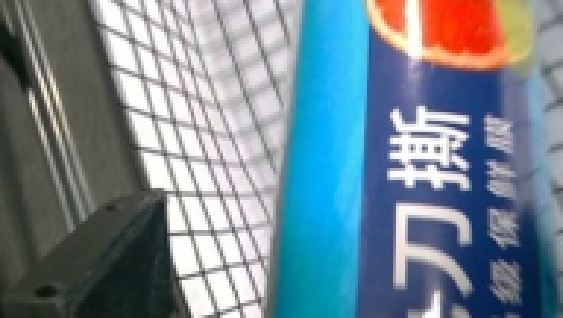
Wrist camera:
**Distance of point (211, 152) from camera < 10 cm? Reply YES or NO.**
NO.

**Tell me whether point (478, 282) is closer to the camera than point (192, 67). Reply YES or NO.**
YES.

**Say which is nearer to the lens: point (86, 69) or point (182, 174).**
Point (182, 174).

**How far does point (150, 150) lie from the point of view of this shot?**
Roughly 16.6 cm.

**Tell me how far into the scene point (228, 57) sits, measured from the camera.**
Roughly 22.9 cm.

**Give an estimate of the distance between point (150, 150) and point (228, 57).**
Roughly 7.7 cm.

